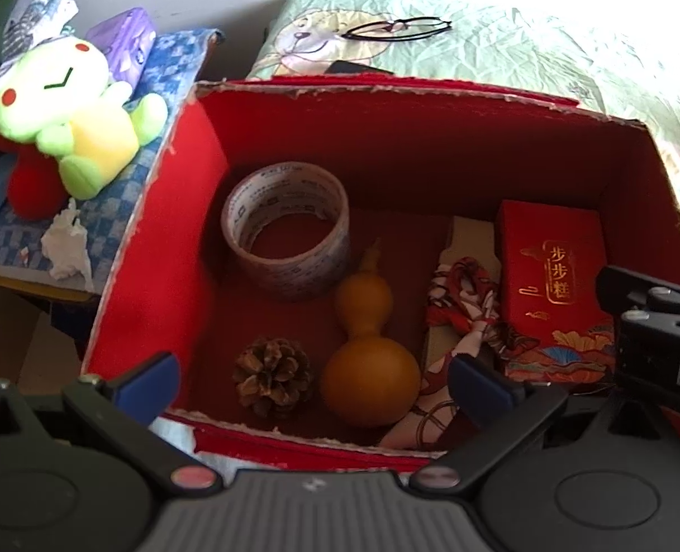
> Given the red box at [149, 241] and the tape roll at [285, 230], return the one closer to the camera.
Looks like the red box.
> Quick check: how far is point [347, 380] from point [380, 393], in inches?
About 0.8 inches, straight-line.
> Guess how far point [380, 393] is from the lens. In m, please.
Looks like 0.220 metres.
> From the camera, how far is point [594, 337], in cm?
That's 23.0 centimetres.
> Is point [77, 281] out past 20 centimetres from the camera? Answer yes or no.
Yes
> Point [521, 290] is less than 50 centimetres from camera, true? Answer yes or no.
Yes
